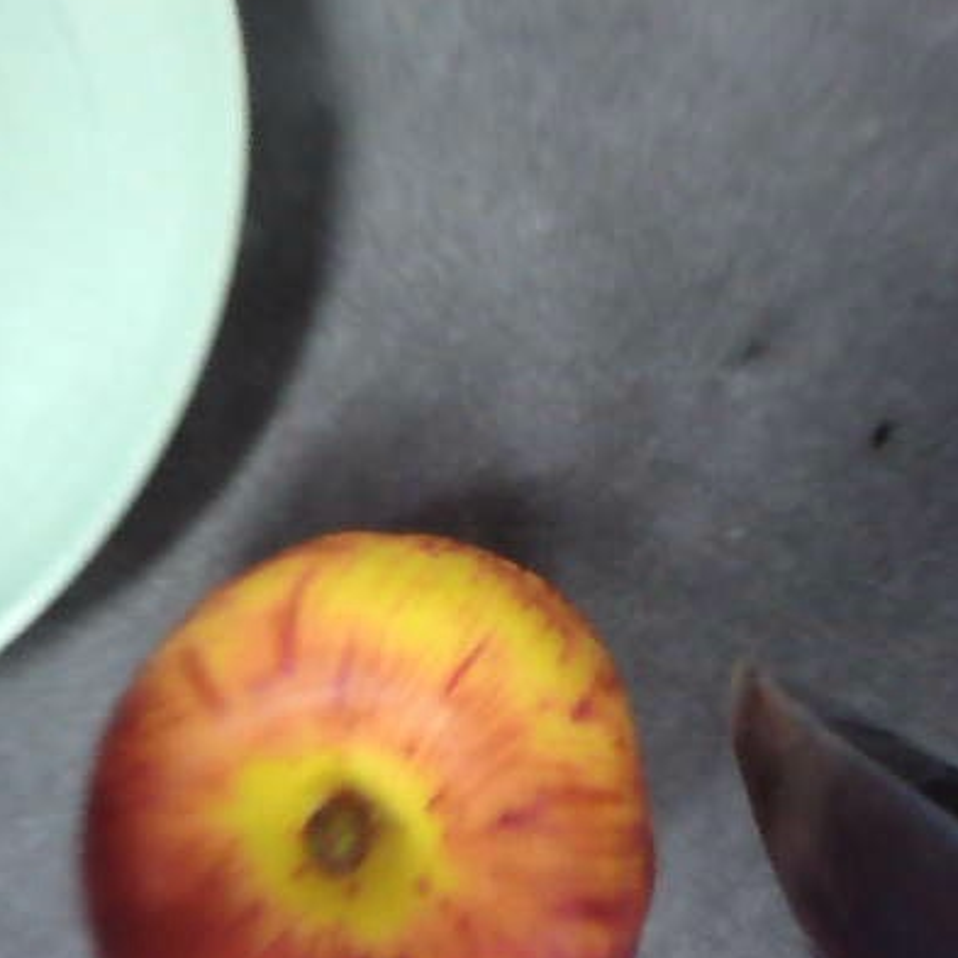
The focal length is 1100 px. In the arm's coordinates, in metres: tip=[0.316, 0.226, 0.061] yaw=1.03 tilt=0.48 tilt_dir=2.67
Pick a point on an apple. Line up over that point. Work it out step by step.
Apple: at (379, 788)
Spot straight below the gripper: (359, 691)
Gap right in the picture ≈ 0.002 m
Gap up in the picture ≈ -0.009 m
Picture right, in the arm's axes = (cos(yaw), sin(yaw)) = (cos(1.03), sin(1.03)) = (0.515, 0.857)
Picture up, in the arm's axes = (-sin(yaw), cos(yaw)) = (-0.857, 0.515)
Move = gap right × picture right + gap up × picture up = 0.002 × (0.515, 0.857) + (-0.009) × (-0.857, 0.515) = (0.009, -0.003) m
New position = tip + move = (0.316, 0.226) + (0.009, -0.003) = (0.325, 0.223) m
Distance to move = √(0.009² + (-0.003)²) = 0.009 m
Lined up before the move (within 0.02 m)? 0.009 < 0.02, so yes
